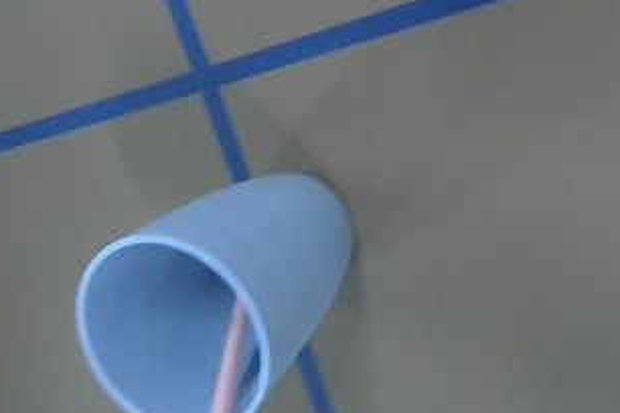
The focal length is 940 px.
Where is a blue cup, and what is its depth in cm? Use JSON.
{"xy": [266, 241], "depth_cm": 34.3}
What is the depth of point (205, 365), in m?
0.379
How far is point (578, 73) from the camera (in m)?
0.356
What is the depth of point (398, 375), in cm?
42.7
